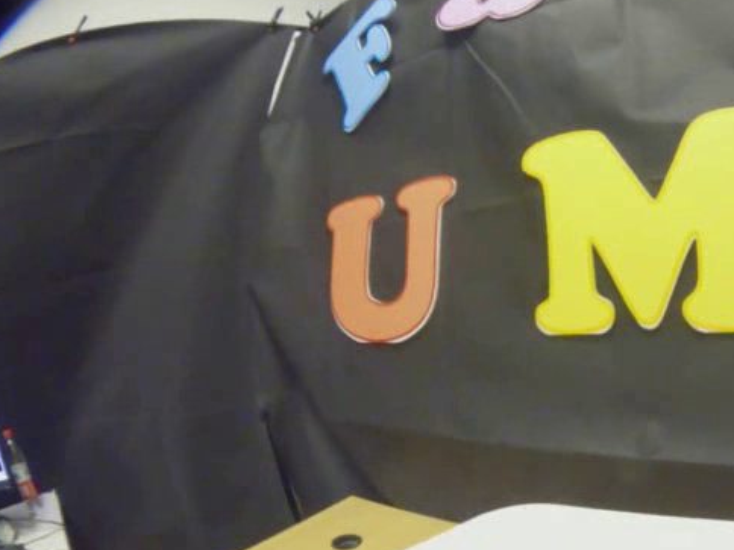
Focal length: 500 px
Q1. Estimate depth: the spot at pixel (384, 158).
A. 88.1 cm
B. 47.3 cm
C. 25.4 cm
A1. A.

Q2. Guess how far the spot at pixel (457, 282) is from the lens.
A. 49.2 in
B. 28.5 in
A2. B.

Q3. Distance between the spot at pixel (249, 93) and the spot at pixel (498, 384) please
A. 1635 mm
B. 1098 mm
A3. B.

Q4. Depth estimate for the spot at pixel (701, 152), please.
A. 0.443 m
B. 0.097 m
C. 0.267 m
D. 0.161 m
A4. A.

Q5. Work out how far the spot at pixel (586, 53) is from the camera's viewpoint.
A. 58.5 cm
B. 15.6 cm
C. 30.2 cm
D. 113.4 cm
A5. A.

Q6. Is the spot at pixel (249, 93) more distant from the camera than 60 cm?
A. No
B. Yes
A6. B.

